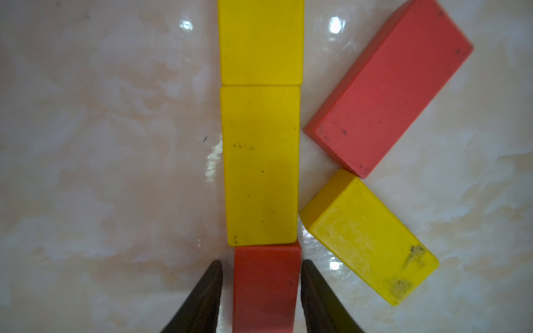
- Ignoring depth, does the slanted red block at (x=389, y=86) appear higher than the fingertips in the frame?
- yes
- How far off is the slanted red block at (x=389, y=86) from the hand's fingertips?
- approx. 9.5 centimetres
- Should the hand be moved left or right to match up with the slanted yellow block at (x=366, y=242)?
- right
